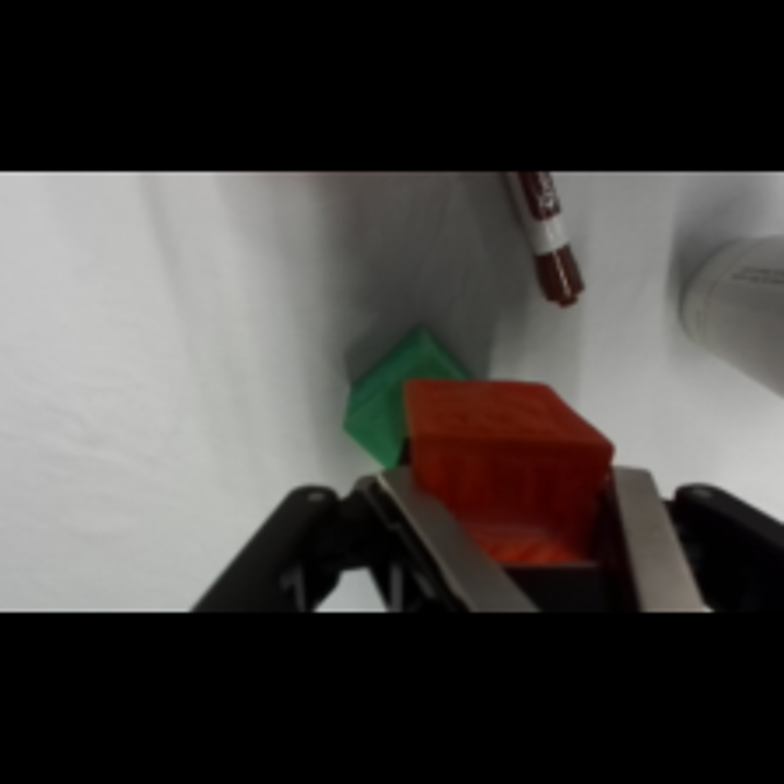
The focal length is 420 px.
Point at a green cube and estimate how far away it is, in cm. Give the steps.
Location: (376, 407)
Opposite edges: (361, 443), (440, 345)
Span in the image = √((440 − 361)² + (443 − 345)²) = 126 px
True span ≈ 5.8 cm
Depth = focal length × true span ÷ span in the image = 420 × 5.8 ÷ 126 = 19.3 cm
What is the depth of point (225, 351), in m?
0.231
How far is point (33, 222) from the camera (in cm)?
20.7
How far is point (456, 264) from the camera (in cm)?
21.7
